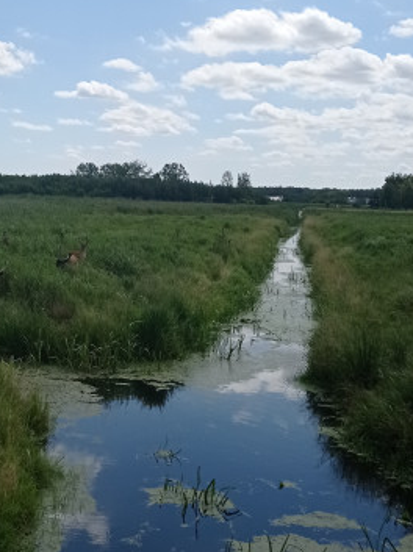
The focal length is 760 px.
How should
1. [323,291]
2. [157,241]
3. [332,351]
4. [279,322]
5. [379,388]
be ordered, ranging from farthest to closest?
[157,241] > [323,291] > [279,322] > [332,351] > [379,388]

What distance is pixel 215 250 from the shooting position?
27.7m

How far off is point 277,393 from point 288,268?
20.5m

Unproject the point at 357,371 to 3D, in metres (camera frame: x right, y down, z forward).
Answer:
(2.14, 1.37, 11.26)

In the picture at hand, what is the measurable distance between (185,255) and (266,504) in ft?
52.9

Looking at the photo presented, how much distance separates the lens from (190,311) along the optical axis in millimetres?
14513

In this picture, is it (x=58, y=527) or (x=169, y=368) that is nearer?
(x=58, y=527)

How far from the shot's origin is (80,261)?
59.6 feet

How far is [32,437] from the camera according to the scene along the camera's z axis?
8.10 meters

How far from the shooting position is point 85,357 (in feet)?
39.3

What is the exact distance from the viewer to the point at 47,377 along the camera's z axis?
11.4 metres

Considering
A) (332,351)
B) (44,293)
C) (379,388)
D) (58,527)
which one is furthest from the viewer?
(44,293)

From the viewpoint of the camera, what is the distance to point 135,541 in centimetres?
645

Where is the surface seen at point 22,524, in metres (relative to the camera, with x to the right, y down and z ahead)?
(-1.58, 2.14, 6.41)

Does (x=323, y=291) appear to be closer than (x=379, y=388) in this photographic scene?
No

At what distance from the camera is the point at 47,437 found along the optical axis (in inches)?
350

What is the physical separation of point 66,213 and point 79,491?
42.9 metres

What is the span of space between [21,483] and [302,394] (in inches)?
225

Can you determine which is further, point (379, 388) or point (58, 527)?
point (379, 388)

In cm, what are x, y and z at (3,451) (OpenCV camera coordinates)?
(-193, 167, 707)

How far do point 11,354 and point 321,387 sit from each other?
16.1 ft

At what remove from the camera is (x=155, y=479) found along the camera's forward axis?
7908 millimetres

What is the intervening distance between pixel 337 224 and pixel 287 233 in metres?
3.90
